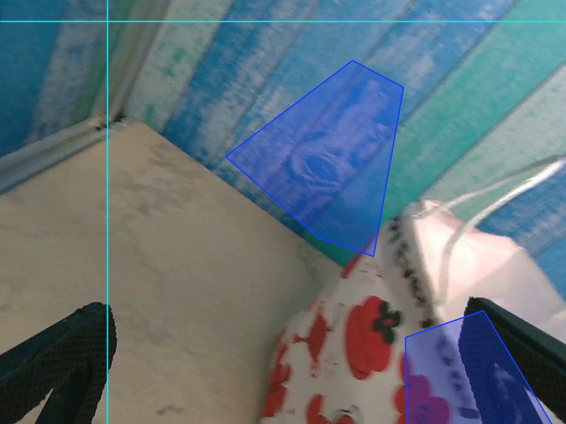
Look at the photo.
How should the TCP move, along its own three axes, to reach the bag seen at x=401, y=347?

7.4 cm right, 13.0 cm down, 10.4 cm forward

